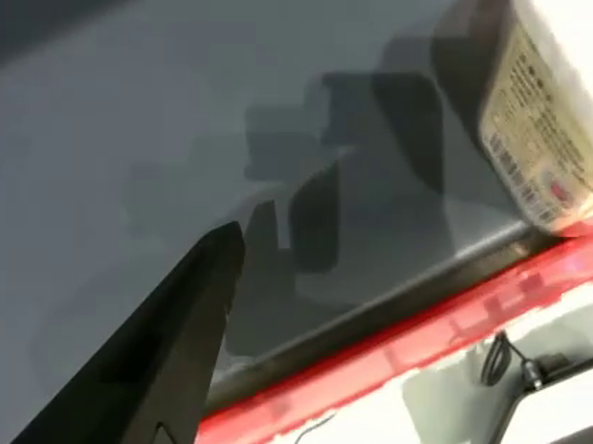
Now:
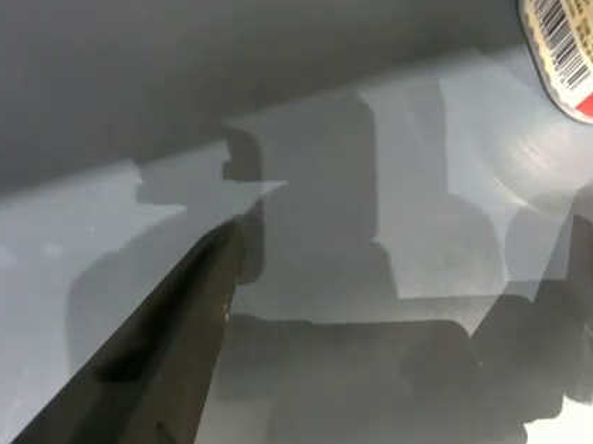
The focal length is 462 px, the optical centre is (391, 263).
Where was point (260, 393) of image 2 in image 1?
[206, 184]
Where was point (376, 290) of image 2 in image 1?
[289, 95]
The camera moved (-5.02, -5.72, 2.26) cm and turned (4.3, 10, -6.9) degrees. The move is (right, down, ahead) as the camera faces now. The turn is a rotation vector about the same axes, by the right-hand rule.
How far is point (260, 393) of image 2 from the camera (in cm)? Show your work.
In image 1: (206, 184)
Lens distortion: small
With the camera's turn undone = (206, 184) rotated by (-4.3, -10, 6.9) degrees = (118, 186)
Disparity in y = 186 − 393 = -207 px
Pixels from centre = 186 − 263 = -77 px
Depth = (focal length × move down − pixels from centre × move ahead) ÷ disparity = (462 × (-5.72) − (-77) × 2.26) ÷ (-207) = (-2642.64 − (-174.02)) ÷ (-207) = -2468.62 ÷ (-207) = 11.9 cm
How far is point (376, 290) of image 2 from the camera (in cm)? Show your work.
In image 1: (289, 95)
Lens distortion: small
With the camera's turn undone = (289, 95) rotated by (-4.3, -10, 6.9) degrees = (224, 110)
Disparity in y = 110 − 290 = -180 px
Pixels from centre = 110 − 263 = -153 px
Depth = (focal length × move down − pixels from centre × move ahead) ÷ disparity = (462 × (-5.72) − (-153) × 2.26) ÷ (-180) = (-2642.64 − (-345.78)) ÷ (-180) = -2296.86 ÷ (-180) = 12.8 cm
